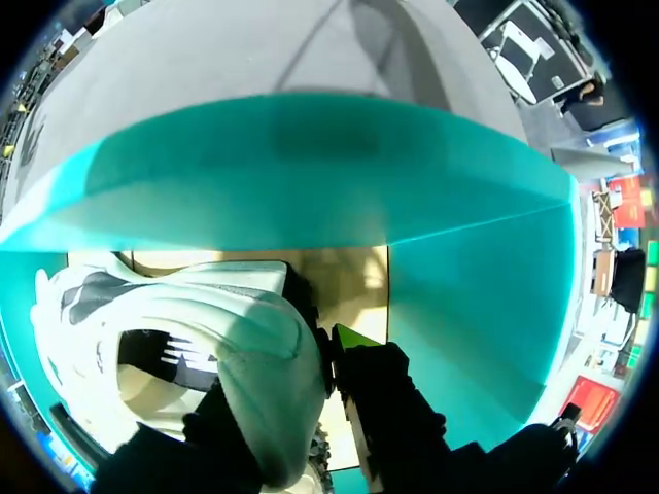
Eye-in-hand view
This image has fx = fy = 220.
A string stretched from the spot at (135, 271) to the brown cardboard liner @ (355, 273) would measure 18.5 cm.
A string stretched from the spot at (276, 248) to the spot at (383, 274) would measure 8.0 cm.
A string stretched from the spot at (374, 291) to the spot at (331, 314) would measure 3.6 cm.
A string stretched from the spot at (194, 84) to the spot at (172, 89) would measure 2.9 cm.
